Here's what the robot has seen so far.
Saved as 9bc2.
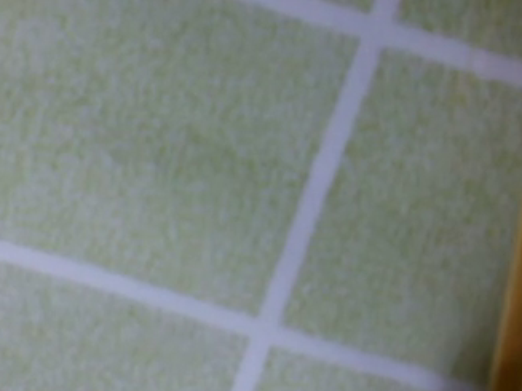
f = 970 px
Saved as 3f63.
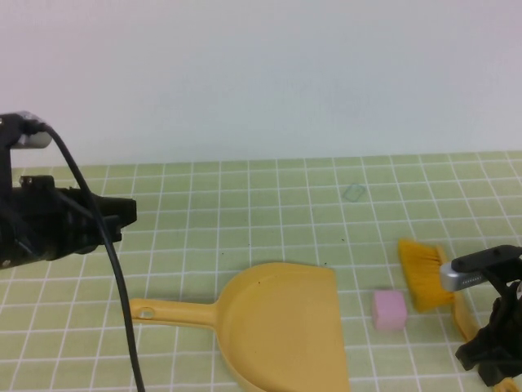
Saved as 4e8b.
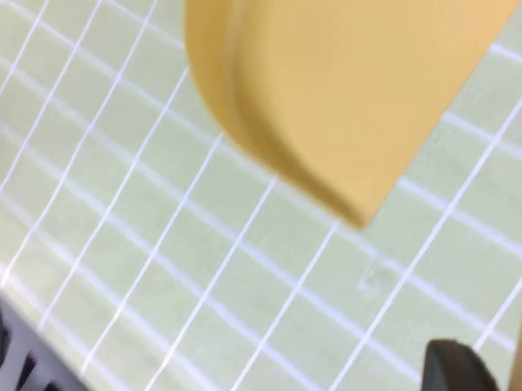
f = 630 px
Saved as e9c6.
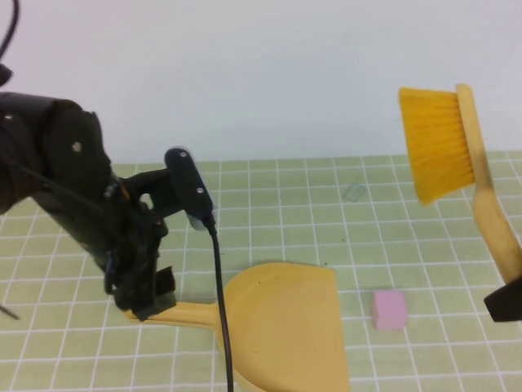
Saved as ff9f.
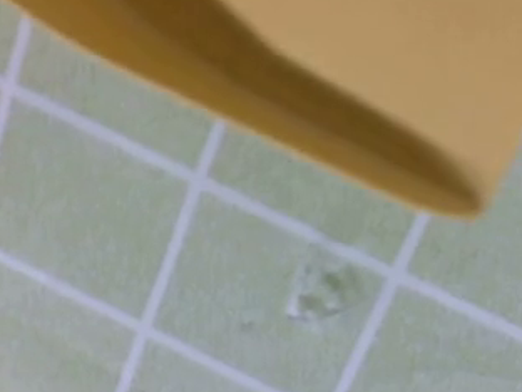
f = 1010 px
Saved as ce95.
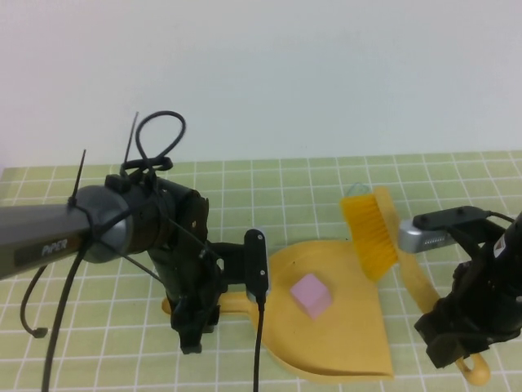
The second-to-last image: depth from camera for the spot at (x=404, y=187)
20.7 cm
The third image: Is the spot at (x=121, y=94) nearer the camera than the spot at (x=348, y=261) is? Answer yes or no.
No
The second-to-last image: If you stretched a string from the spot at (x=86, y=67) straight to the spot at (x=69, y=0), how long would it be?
1.4 cm
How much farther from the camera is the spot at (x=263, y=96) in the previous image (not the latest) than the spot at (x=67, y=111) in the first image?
10.1 cm
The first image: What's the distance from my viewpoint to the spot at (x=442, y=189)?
11.5 cm
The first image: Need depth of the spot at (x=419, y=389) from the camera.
12.5 cm
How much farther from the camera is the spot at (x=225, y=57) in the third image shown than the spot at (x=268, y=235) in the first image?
26.8 cm
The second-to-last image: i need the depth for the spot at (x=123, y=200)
22.9 cm
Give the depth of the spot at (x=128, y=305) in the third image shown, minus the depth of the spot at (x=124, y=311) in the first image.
27.8 cm
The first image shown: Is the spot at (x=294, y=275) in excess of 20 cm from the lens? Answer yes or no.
No
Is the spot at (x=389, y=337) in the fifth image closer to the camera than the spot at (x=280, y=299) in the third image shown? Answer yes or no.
Yes
